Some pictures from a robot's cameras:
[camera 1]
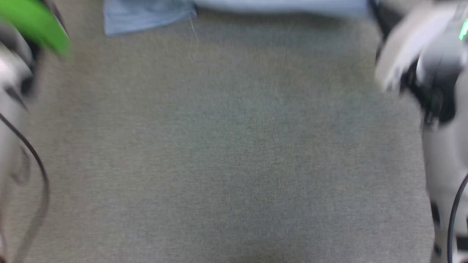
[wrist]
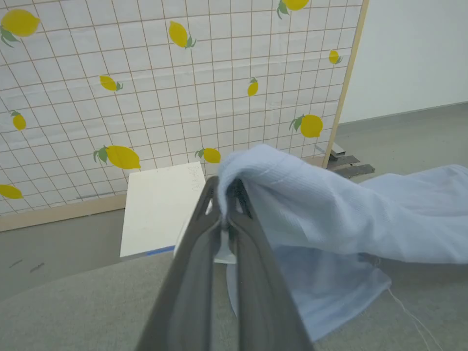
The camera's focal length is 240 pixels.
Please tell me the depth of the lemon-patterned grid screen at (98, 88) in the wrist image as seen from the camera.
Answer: 0.519 m from the camera.
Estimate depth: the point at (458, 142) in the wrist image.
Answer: 1.014 m or so.
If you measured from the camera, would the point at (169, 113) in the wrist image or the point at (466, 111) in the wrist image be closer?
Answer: The point at (169, 113) in the wrist image, I think.
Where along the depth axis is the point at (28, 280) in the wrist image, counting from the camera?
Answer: I'd estimate 0.590 m.
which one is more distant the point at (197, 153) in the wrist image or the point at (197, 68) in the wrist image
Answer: the point at (197, 153) in the wrist image
